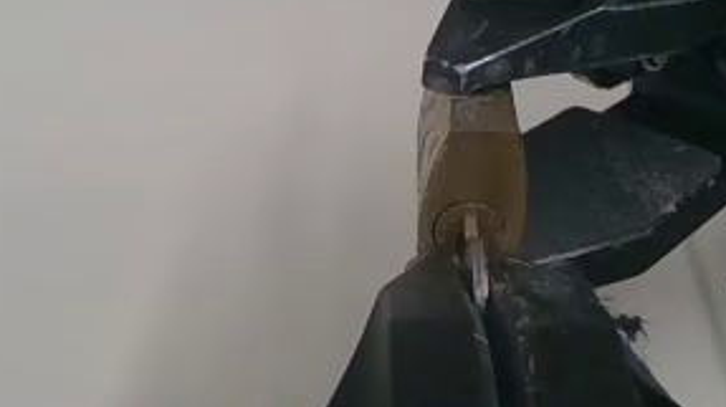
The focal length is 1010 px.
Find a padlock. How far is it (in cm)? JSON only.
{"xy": [471, 160], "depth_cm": 10.5}
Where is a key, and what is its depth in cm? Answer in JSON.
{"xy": [466, 233], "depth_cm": 10.0}
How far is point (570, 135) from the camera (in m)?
0.163
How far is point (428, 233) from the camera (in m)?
0.102
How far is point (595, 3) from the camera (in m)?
0.119
